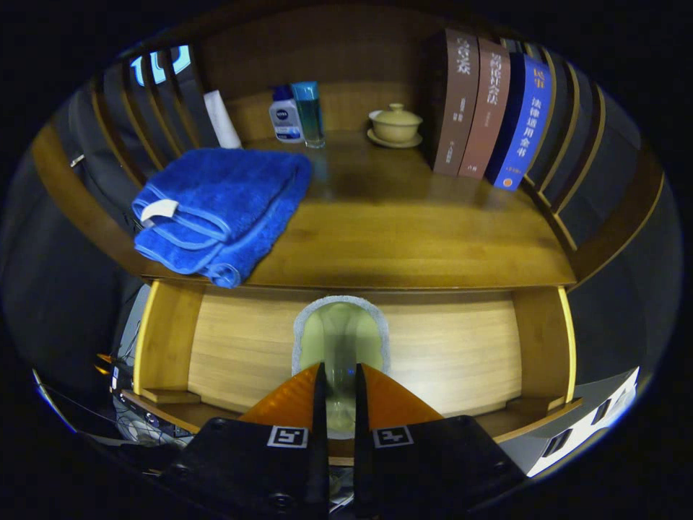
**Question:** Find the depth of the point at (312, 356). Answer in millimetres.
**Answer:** I'd estimate 144 millimetres.

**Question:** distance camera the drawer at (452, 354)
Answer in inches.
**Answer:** 10 inches, roughly.

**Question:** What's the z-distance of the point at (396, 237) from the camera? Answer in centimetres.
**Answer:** It's 23 centimetres away.

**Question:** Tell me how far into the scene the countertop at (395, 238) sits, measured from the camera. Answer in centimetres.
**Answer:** I'd say 23 centimetres.

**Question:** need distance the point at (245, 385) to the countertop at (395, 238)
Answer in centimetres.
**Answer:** Around 28 centimetres, point to point.

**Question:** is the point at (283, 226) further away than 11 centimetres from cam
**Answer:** Yes

